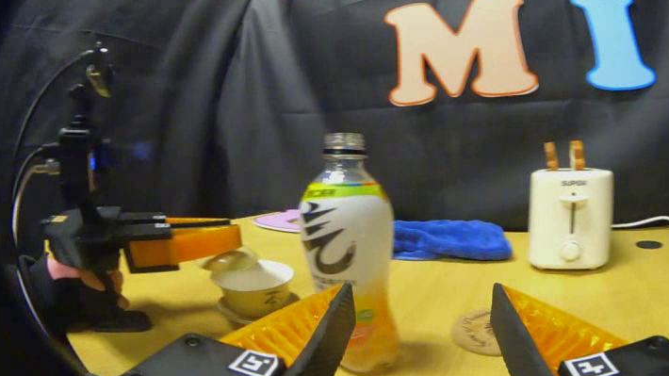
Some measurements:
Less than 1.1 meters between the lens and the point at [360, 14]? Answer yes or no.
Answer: yes
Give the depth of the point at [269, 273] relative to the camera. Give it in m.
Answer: 0.324 meters
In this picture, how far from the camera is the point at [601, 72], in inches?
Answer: 17.0 inches
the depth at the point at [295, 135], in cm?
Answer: 105.4 centimeters
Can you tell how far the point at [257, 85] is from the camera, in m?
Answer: 1.110 meters
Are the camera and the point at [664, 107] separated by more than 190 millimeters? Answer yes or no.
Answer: yes
